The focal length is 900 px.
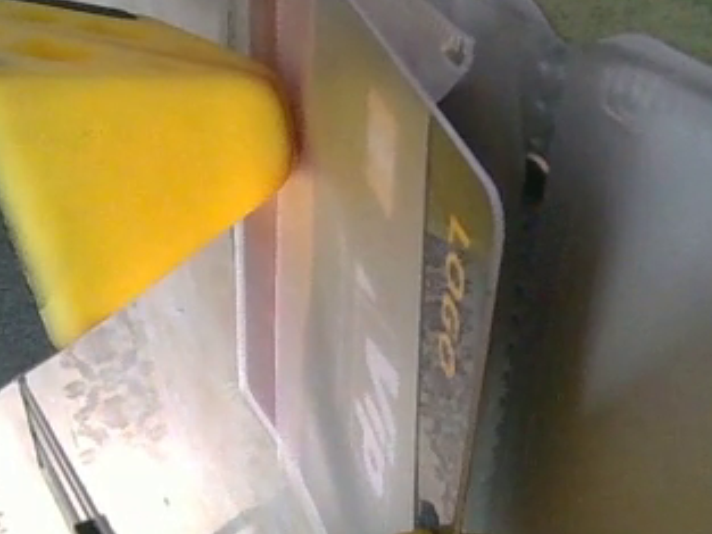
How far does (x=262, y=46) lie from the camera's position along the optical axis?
0.445ft

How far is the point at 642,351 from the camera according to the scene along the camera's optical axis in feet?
0.273

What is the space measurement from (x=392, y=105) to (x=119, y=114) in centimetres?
3.3

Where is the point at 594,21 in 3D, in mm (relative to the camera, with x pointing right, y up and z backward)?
(21, 21, -76)

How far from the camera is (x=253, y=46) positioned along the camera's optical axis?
0.138 meters

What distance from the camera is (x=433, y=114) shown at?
93 millimetres

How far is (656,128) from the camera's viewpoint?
0.242 ft

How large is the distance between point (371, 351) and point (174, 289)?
0.122m

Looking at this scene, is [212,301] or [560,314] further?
[212,301]

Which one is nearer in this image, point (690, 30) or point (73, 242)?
point (690, 30)

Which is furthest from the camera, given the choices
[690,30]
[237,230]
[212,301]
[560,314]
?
[212,301]

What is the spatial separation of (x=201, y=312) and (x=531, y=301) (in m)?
0.130

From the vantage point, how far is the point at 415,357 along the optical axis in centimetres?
10.8

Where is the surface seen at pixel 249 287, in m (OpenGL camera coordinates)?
(-0.019, -0.004, -0.164)

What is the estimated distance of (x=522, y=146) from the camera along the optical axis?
9.0 centimetres

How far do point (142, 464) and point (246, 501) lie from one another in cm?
12.6

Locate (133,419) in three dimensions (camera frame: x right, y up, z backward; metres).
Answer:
(-0.079, -0.055, -0.331)

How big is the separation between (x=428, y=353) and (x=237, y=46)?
6.8cm

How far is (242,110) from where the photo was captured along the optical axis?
0.118 metres

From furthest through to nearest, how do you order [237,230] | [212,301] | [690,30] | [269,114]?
[212,301], [237,230], [269,114], [690,30]

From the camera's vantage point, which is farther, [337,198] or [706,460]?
[337,198]

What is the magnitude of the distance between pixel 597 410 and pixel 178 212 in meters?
0.058

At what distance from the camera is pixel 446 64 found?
0.096 metres
